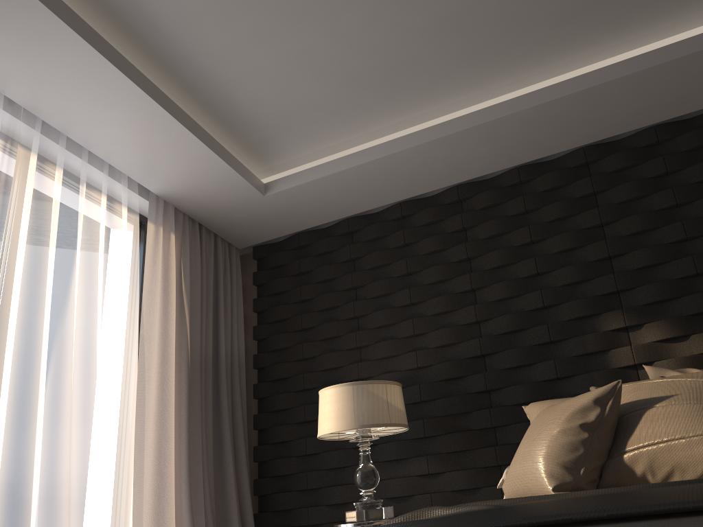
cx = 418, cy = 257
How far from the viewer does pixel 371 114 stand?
132 inches

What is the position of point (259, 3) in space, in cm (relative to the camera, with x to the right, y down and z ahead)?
(-67, -107, 255)

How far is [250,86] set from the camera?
3.04 meters

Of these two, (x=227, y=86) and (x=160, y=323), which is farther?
(x=160, y=323)

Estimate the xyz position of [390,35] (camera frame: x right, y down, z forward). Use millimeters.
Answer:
(-124, -1033, 2805)

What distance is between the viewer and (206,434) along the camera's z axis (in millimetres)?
3558

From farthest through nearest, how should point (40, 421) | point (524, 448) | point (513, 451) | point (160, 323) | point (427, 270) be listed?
point (427, 270) > point (160, 323) > point (513, 451) > point (40, 421) > point (524, 448)

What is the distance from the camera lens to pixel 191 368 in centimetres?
356

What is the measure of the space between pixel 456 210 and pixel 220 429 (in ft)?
6.50

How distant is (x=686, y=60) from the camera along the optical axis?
2910 millimetres

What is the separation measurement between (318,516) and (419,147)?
2.23m

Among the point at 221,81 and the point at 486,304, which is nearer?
the point at 221,81

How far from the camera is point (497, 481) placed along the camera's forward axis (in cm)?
322

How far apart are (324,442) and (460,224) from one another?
62.0 inches

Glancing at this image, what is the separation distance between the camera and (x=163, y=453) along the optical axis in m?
3.16

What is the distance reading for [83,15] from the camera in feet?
8.25

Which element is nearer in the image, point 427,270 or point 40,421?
point 40,421

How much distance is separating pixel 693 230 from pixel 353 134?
1942 millimetres

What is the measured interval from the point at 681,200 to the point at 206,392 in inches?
116

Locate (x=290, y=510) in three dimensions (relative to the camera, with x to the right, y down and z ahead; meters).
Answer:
(-0.78, 1.53, 3.66)

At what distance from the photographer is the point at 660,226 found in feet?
10.6

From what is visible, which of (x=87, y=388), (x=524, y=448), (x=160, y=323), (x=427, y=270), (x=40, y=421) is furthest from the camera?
(x=427, y=270)

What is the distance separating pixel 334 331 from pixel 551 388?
142 centimetres
